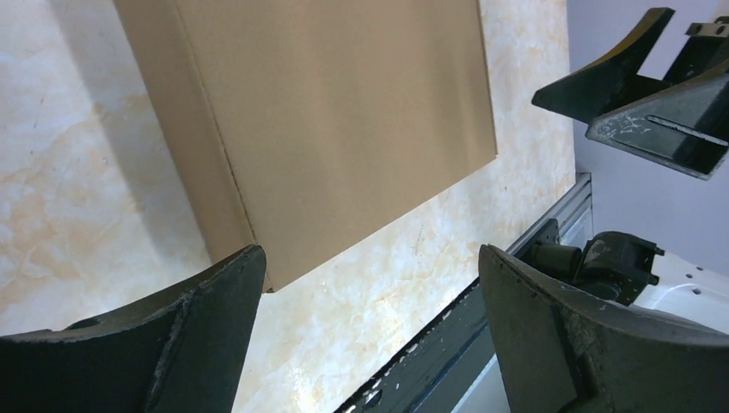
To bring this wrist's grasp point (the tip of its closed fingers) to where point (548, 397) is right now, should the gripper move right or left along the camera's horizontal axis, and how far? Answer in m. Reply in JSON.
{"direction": "right", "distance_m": 0.043}

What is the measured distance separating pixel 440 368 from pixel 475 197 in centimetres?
20.3

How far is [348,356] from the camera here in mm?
321

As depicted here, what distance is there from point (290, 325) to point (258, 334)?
2.6 cm

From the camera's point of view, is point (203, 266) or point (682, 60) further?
point (682, 60)

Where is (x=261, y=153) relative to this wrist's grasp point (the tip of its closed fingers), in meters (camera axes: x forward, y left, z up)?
(0.036, 0.054, 0.046)

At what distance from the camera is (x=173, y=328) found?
8.1 cm

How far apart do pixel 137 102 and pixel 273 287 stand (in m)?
0.124

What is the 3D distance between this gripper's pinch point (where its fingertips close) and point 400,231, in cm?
21.1

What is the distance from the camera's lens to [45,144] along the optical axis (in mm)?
173

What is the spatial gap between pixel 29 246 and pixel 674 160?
14.51 inches

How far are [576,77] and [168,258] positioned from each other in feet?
1.109

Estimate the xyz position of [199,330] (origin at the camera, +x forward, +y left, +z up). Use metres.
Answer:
(0.092, 0.043, -0.031)

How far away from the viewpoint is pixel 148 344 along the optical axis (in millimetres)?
72

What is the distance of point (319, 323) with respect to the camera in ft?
0.972

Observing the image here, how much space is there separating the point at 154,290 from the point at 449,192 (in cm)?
29.7

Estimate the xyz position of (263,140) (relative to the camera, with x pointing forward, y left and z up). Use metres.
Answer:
(0.185, 0.053, 0.033)

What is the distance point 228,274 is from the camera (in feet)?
0.364

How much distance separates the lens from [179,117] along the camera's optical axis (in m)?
0.187

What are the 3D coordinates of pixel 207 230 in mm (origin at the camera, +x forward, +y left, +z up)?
(219, 96, -14)

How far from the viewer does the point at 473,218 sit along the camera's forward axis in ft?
1.479

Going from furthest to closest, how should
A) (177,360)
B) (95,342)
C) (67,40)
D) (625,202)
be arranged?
(625,202) > (67,40) > (177,360) > (95,342)

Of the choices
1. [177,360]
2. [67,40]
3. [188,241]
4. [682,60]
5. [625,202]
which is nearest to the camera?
[177,360]

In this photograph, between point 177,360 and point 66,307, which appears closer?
point 177,360

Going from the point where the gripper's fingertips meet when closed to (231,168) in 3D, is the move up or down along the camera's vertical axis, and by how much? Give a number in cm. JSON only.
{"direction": "up", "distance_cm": 3.7}

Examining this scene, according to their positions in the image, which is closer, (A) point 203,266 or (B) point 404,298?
(A) point 203,266

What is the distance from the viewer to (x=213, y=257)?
228 mm
